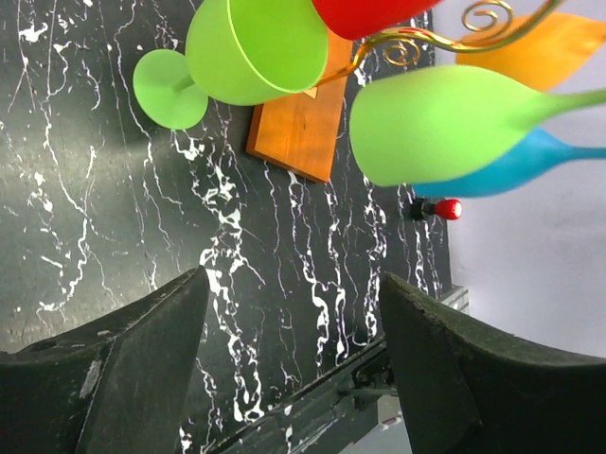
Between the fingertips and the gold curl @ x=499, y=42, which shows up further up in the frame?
In the frame, the gold curl @ x=499, y=42 appears further up.
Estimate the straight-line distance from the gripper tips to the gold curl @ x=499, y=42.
29.4 centimetres, roughly.
